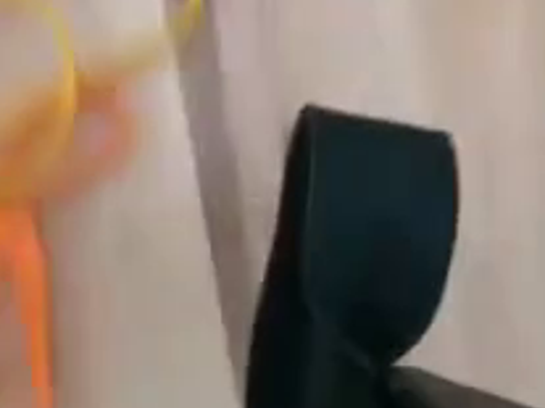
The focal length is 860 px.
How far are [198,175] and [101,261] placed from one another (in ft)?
0.077

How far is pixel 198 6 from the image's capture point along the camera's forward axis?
155 mm

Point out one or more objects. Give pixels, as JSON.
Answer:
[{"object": "black band", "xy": [348, 277]}]

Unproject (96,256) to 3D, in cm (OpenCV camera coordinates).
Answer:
(-3.1, 1.0, 15.3)

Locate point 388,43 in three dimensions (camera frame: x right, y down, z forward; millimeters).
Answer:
(21, -30, 160)

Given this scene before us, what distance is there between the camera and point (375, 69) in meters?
0.159

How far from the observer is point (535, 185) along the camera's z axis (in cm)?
16.3

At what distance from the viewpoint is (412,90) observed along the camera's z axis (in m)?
0.160

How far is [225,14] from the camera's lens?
156 mm

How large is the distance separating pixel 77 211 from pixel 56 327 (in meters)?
0.021

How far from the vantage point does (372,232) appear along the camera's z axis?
10.8cm

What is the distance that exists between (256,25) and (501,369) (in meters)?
0.080

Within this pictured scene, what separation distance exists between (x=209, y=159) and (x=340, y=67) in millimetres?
30

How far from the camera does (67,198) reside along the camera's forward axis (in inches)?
5.97

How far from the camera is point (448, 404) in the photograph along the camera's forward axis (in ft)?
0.295
